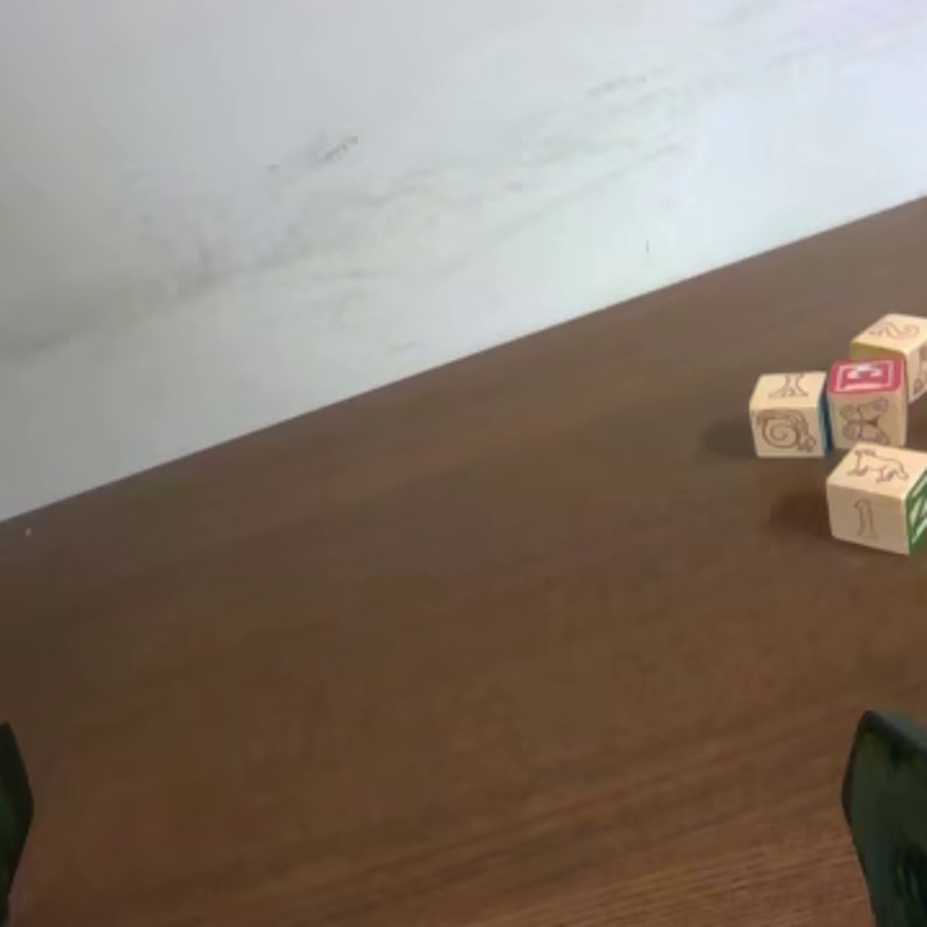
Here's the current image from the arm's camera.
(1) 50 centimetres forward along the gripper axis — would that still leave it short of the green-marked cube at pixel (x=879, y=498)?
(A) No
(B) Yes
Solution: A
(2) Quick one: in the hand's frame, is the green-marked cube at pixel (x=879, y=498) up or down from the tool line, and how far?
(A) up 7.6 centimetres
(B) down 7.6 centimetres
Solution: B
